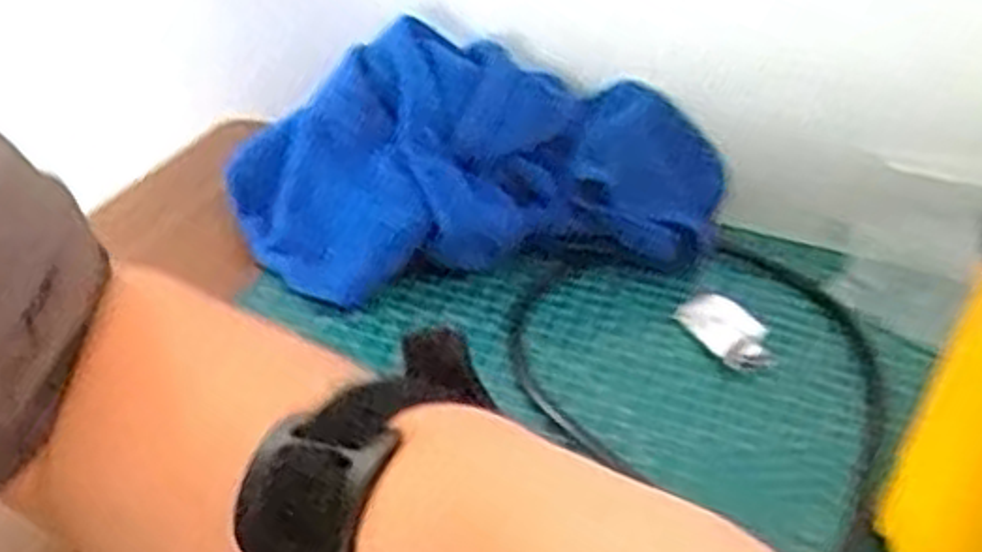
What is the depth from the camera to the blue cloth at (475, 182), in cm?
51.9
